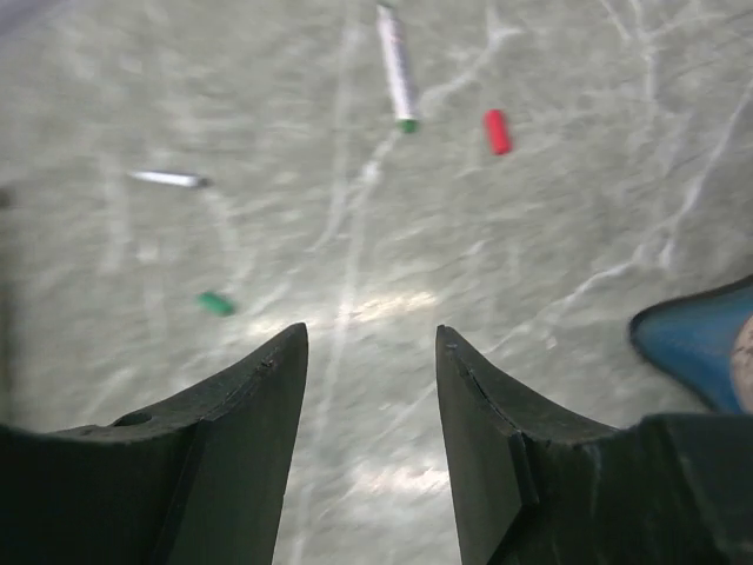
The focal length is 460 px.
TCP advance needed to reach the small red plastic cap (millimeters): 207
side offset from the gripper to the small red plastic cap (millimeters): right: 86
